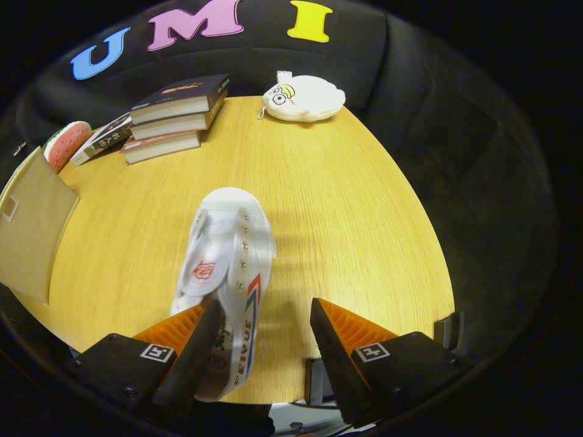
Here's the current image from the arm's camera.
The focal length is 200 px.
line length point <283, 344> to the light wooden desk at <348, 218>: 192 millimetres.
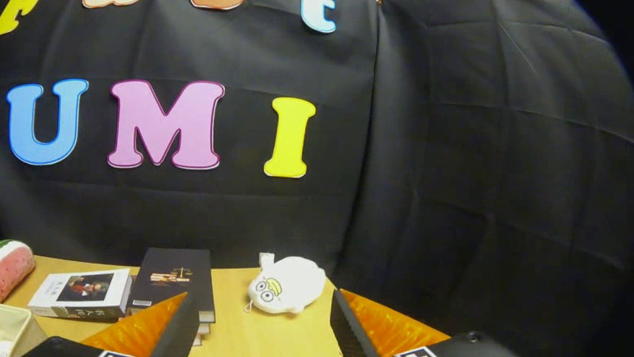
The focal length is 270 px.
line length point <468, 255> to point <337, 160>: 629 millimetres.
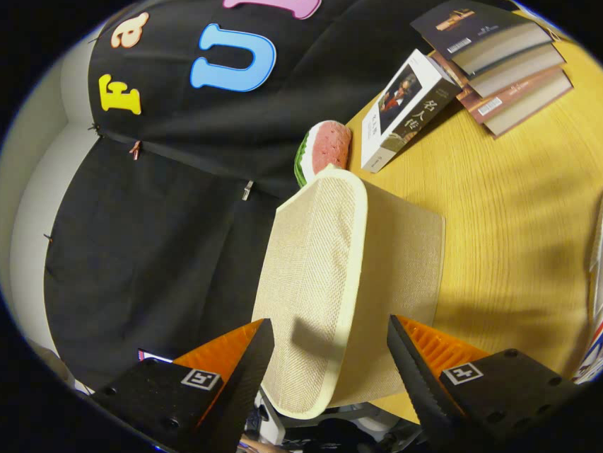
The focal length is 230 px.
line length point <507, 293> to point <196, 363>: 249 millimetres.
